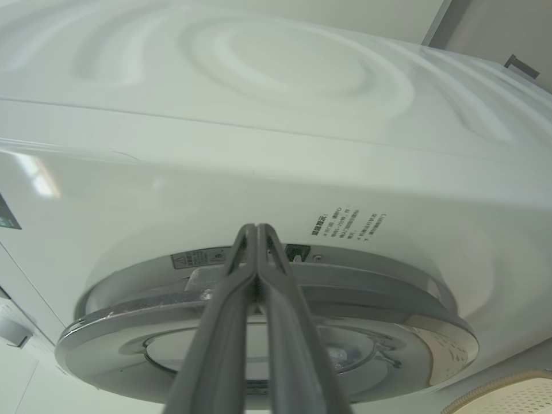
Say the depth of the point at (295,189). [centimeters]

16.0

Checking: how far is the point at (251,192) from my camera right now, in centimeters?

15.8

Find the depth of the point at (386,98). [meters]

0.255

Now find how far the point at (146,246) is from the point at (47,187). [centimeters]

6.7

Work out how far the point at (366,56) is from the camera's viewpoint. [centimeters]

33.5

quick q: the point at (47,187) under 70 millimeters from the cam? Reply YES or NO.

NO.

